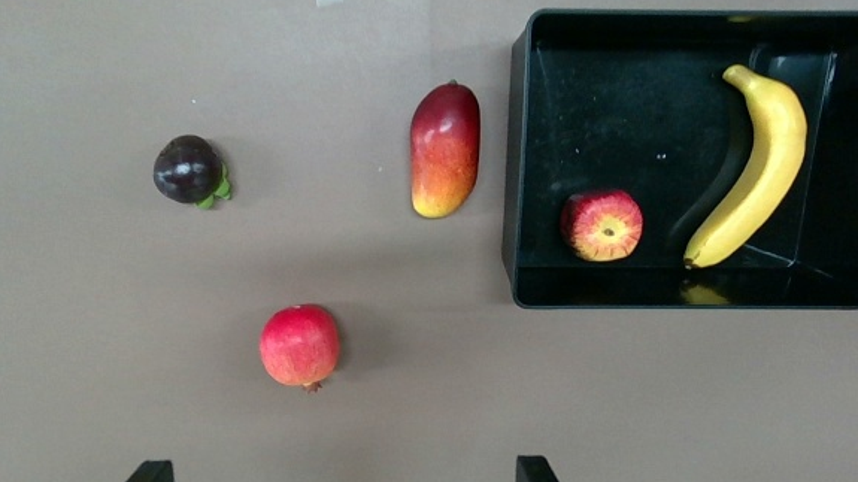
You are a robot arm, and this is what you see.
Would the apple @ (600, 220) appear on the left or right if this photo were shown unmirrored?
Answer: right
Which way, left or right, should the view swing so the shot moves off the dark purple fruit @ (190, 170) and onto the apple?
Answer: right
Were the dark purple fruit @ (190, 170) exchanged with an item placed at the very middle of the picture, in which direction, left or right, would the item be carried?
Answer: left
